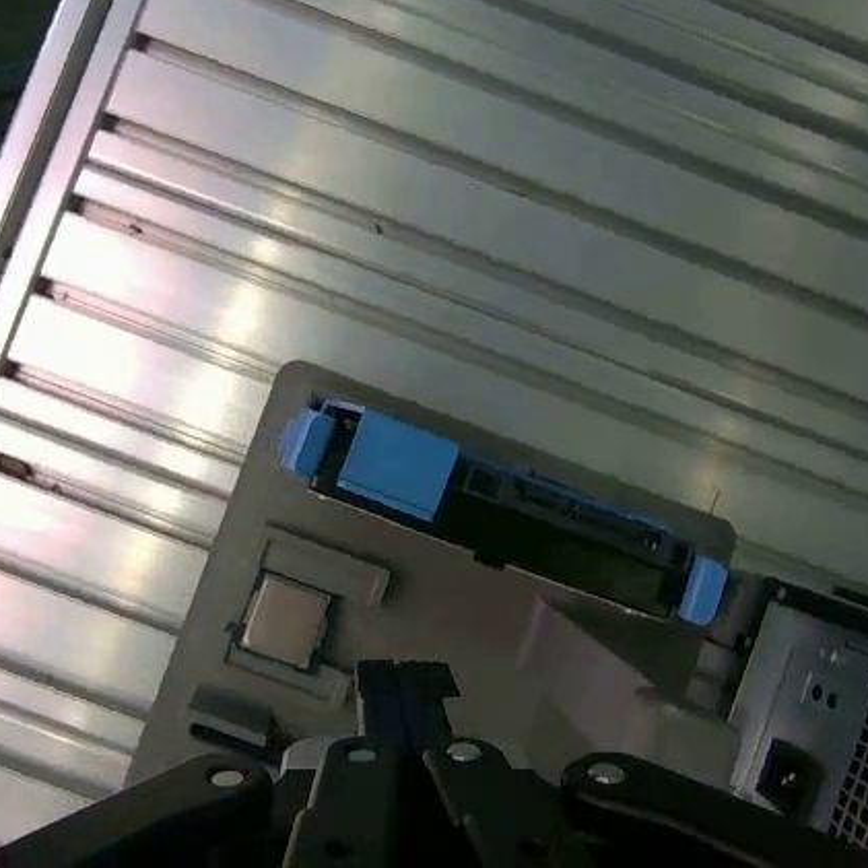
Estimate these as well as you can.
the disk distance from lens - 8.3in
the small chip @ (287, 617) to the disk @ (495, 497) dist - 6.4in
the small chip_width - 1.3in
